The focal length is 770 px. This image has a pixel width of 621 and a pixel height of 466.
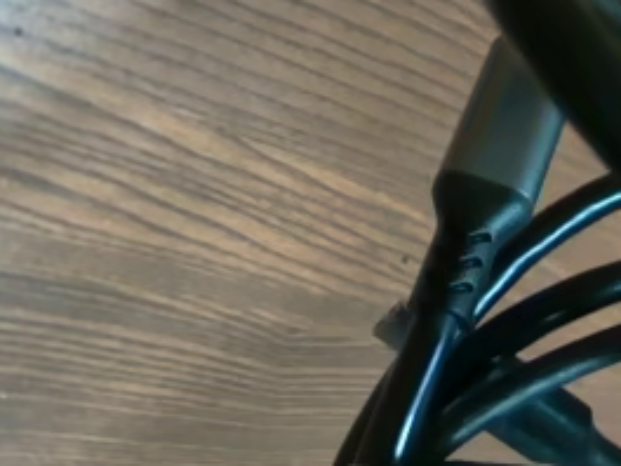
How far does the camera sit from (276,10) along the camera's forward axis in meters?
0.316

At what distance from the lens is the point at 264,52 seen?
1.037ft

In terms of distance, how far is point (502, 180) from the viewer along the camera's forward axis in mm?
103

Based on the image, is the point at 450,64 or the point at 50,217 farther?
the point at 450,64

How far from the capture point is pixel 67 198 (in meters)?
0.273

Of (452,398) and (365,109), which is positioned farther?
(365,109)

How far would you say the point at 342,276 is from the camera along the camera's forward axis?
1.209 ft

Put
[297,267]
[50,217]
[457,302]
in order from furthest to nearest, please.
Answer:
[297,267] > [50,217] > [457,302]

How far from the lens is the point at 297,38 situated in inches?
12.80

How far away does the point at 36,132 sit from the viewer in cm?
26.2

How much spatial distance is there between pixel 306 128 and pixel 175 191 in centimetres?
7.0

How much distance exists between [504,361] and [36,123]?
0.678 ft

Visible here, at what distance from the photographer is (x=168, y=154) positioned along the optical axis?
296 millimetres

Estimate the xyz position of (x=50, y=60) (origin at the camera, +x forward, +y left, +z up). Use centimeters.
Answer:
(26.1, 8.7, 5.7)

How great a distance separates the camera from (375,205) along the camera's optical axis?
0.373 metres

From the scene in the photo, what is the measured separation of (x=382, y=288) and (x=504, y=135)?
288 millimetres

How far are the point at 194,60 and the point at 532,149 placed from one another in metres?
0.213

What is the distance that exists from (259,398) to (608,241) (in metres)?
0.313

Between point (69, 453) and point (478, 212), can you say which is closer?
point (478, 212)

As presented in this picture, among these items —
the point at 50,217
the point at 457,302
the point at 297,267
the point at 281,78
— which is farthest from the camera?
the point at 297,267

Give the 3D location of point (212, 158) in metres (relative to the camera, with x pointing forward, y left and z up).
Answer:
(0.309, 0.039, 0.029)

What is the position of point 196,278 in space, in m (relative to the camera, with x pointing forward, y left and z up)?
(0.314, 0.047, -0.019)

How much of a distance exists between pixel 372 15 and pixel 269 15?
5.8cm
